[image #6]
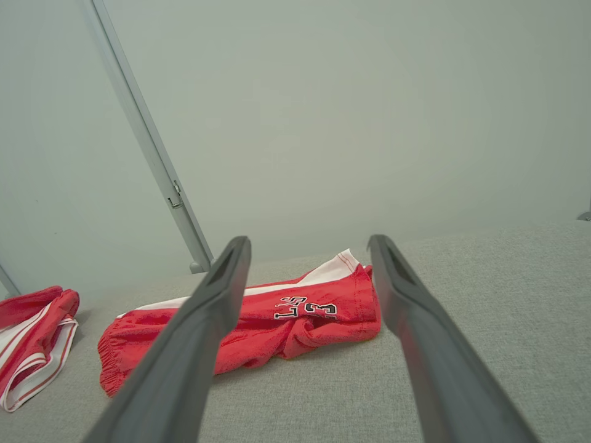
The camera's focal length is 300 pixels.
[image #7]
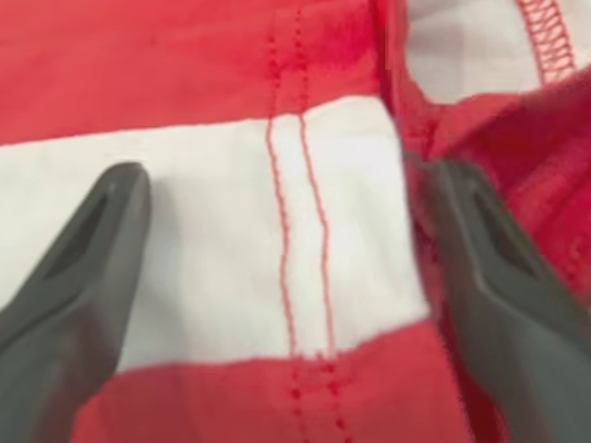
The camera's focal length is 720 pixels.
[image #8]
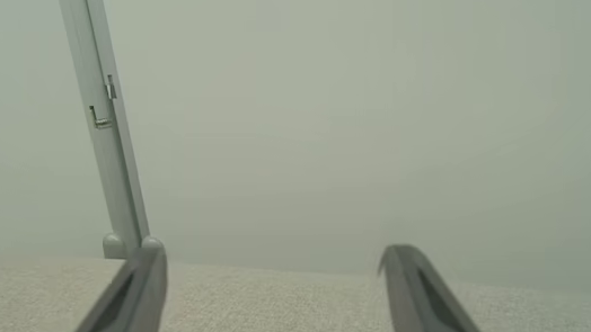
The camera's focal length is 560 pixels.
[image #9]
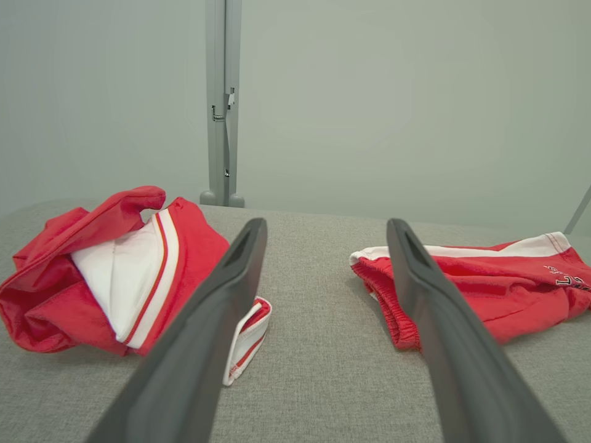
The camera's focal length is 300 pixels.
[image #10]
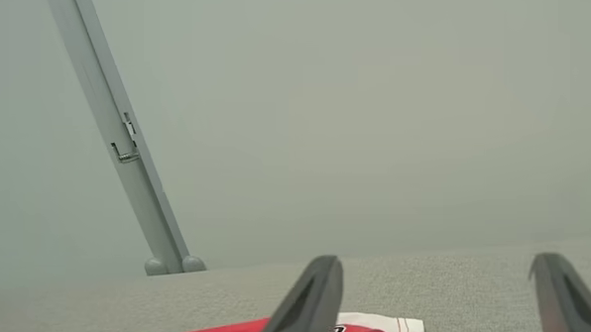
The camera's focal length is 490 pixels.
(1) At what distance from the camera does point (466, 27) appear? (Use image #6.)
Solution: 0.498 meters
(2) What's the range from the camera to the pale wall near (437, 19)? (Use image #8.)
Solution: 0.596 meters
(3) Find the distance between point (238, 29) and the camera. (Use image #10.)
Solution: 0.705 meters
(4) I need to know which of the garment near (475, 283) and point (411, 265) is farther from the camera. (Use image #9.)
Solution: The garment near (475, 283)
